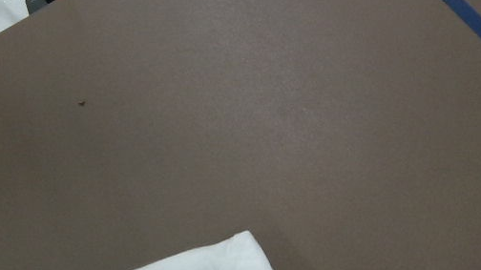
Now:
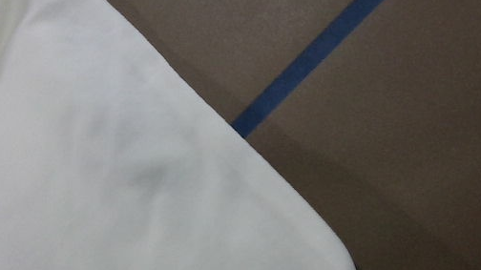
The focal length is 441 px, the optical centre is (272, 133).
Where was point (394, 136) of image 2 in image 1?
out of view
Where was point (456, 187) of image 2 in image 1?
out of view
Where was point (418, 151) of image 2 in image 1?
out of view
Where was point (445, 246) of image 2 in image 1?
out of view
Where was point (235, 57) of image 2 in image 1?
out of view
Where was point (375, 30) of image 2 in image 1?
out of view
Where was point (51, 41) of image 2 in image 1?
out of view
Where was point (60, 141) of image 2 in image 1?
out of view
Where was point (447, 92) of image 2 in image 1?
out of view
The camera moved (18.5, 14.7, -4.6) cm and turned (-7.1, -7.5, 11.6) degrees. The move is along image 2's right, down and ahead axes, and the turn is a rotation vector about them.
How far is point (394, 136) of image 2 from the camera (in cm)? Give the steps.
Match in image 1: out of view, so can't triangulate
Estimated depth: about 18.3 cm
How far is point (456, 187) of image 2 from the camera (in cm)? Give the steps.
Match in image 1: out of view, so can't triangulate
Estimated depth: about 17.2 cm
